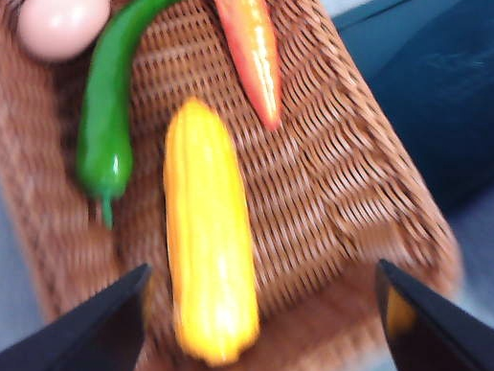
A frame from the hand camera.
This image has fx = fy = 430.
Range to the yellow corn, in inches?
8.8 inches
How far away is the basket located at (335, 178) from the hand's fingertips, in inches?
6.2 inches
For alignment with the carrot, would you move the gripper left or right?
left
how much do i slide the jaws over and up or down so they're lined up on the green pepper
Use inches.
left 3.6 inches, up 0.6 inches
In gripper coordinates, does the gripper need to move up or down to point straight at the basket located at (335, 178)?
down
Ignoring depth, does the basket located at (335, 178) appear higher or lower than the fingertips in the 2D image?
higher
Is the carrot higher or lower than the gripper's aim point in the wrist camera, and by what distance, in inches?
up 2.6 inches
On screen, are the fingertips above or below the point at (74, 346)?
above
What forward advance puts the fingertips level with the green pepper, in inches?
5.7 inches
